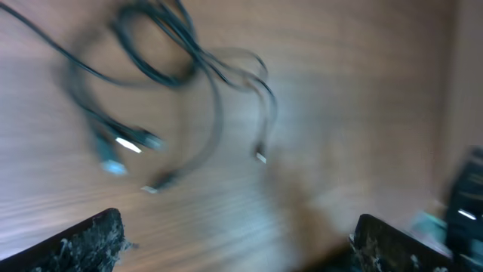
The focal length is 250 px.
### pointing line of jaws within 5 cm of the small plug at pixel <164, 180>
No.

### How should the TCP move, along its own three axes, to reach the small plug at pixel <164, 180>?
8.7 cm to the left, then 9.4 cm down, then 15.6 cm forward.

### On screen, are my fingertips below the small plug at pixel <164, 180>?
Yes.

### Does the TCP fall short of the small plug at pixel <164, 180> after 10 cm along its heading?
Yes.

